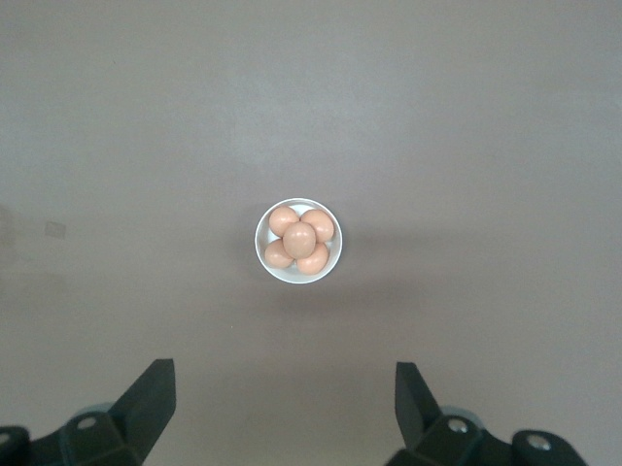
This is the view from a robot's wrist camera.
* **the bowl located at (259, 244) depth estimate:** 53.1cm
* **pixel (495, 301) depth value:** 57.0cm
* **pixel (352, 409) depth value:** 60.4cm
* **viewer distance to pixel (522, 265):** 56.1cm
* **range to pixel (463, 244):** 55.8cm
* **Euclidean pixel (324, 116)–the bowl located at (259, 244):** 20.2cm
* **camera-to-pixel (59, 242) distance:** 56.9cm
